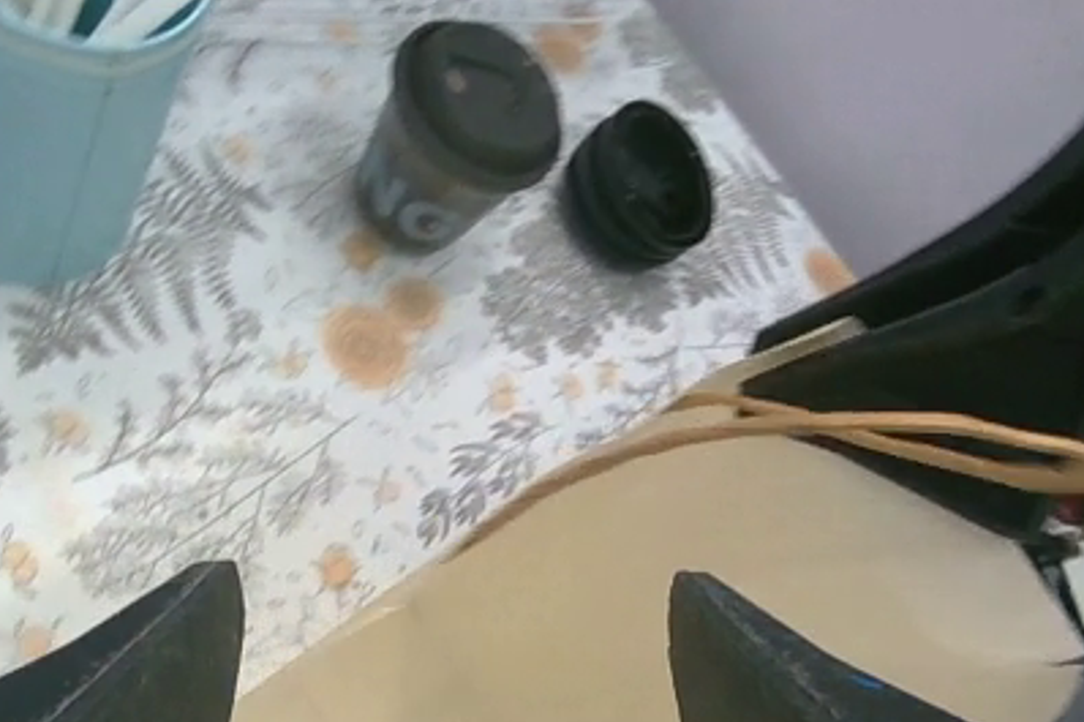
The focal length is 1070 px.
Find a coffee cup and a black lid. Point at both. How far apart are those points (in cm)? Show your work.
Coffee cup: at (456, 129), depth ≈ 47.5 cm
Black lid: at (638, 183), depth ≈ 61.8 cm
Gap across the image ≈ 10.6 cm
Depth gap = 61.8 − 47.5 = 14.3 cm
Total distance = √(gap across the image² + depth gap²) = √(10.6² + 14.3²) = 17.8 cm
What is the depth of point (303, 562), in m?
0.478
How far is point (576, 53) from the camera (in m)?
0.696
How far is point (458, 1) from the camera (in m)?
0.664
